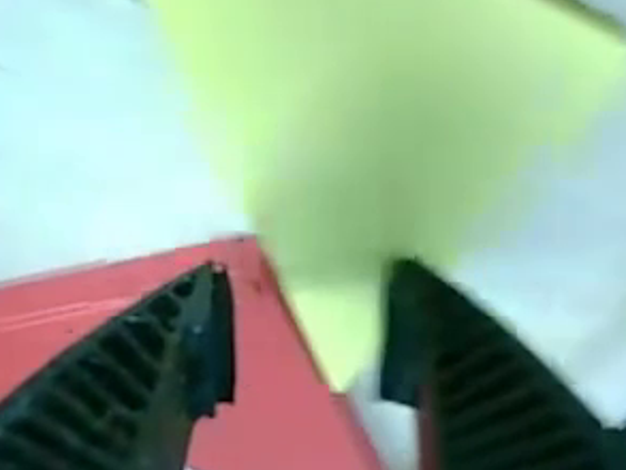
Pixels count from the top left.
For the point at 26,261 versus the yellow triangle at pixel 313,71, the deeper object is the point at 26,261.
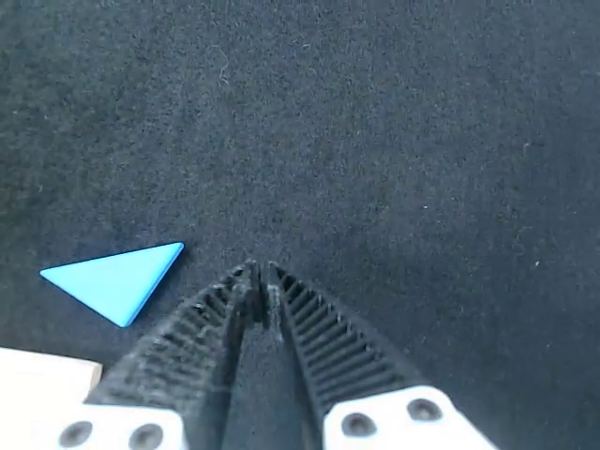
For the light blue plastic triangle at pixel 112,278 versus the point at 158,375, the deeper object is the light blue plastic triangle at pixel 112,278.
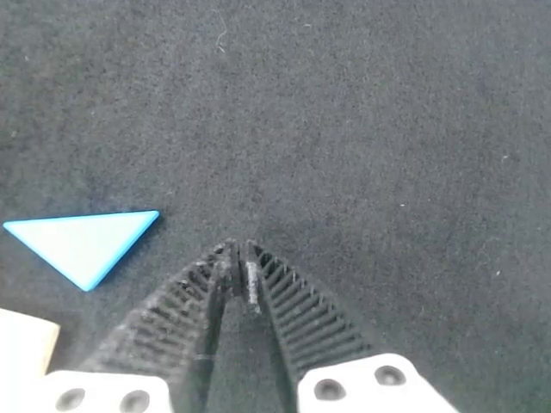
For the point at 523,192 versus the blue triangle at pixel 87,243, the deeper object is the point at 523,192.
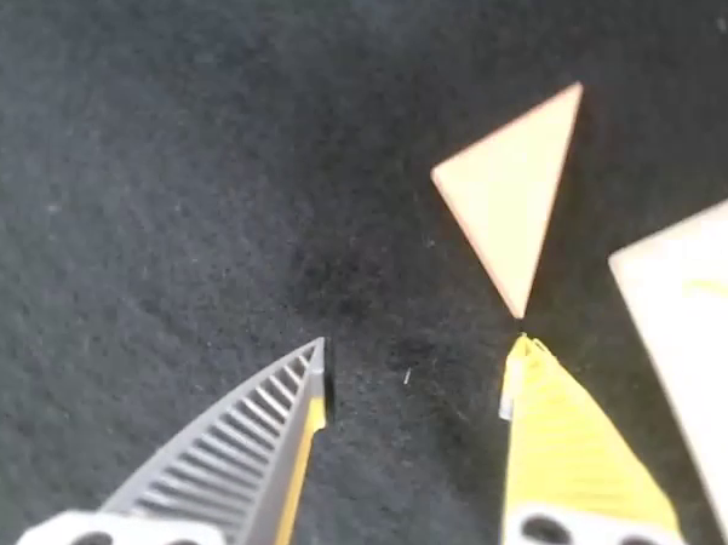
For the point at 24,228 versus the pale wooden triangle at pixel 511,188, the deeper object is the point at 24,228.
